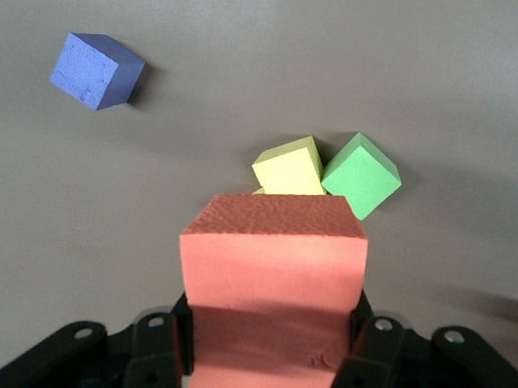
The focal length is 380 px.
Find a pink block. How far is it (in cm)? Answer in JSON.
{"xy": [273, 263], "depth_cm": 11.9}
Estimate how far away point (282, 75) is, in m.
0.43
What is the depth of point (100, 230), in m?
0.52
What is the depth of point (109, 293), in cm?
54.7
